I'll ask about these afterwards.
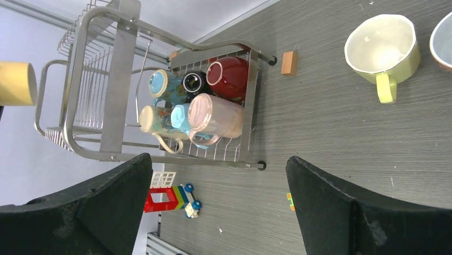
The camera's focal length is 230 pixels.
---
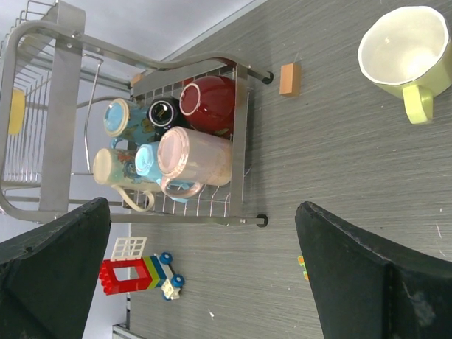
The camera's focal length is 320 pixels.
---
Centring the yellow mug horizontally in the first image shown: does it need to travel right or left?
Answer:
left
